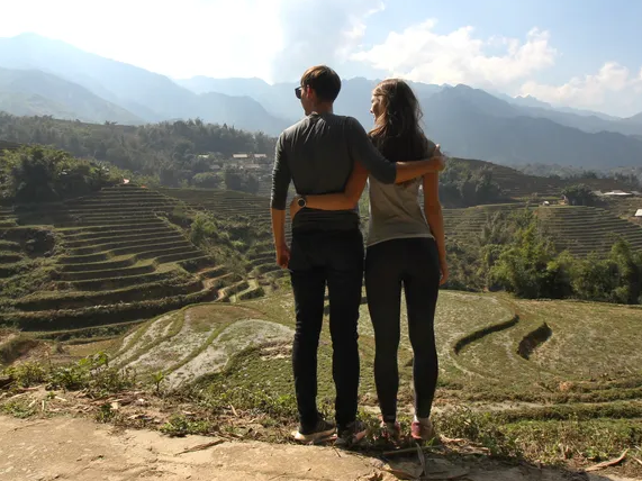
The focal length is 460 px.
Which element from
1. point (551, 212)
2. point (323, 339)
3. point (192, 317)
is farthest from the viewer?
point (551, 212)

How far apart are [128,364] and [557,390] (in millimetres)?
12637

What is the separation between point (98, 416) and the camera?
3394 millimetres

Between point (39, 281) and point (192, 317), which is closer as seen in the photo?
point (192, 317)

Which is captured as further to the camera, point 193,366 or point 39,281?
point 39,281

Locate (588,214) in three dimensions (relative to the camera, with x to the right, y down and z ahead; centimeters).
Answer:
(3791, -375, 6216)

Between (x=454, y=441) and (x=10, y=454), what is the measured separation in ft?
8.98

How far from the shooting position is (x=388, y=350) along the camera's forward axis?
302 cm

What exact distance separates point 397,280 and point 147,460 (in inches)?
70.9

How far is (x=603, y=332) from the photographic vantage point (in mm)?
15375

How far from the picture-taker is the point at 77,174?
5103 cm

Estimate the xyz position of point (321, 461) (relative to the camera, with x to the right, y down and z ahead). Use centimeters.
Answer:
(1, 126, 262)

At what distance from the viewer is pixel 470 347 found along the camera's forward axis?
48.6ft

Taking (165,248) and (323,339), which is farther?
(165,248)

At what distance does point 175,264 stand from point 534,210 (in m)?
50.6

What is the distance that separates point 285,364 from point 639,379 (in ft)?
29.4

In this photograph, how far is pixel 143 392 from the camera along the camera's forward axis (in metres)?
4.26

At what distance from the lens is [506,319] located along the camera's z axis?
56.3 ft

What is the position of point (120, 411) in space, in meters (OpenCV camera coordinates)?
(-1.50, 1.29, 3.56)

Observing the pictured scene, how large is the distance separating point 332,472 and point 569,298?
95.5ft

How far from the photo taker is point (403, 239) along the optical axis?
2.85 meters

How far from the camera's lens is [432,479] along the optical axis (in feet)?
7.95

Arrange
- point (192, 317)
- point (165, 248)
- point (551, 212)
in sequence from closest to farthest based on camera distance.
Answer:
point (192, 317)
point (165, 248)
point (551, 212)
